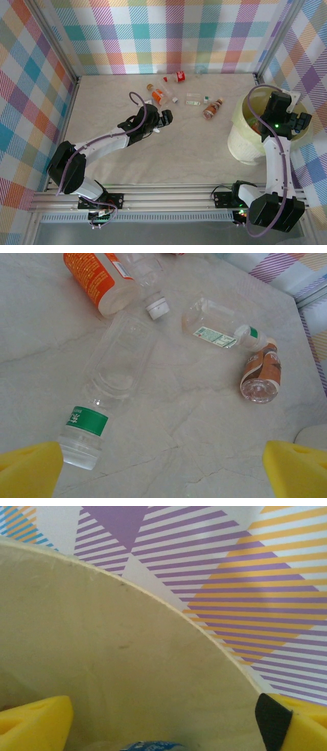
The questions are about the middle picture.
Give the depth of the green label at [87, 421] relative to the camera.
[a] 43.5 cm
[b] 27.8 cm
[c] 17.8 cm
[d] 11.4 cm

c

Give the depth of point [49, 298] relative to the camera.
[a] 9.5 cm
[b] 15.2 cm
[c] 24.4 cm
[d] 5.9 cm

c

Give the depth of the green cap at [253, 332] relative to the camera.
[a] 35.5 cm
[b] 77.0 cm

a

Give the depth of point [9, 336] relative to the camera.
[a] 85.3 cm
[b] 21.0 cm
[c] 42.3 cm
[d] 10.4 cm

b

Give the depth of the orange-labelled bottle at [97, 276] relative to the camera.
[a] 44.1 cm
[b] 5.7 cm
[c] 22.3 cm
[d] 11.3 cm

c

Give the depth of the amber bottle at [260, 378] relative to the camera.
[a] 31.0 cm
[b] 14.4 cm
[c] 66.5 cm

a

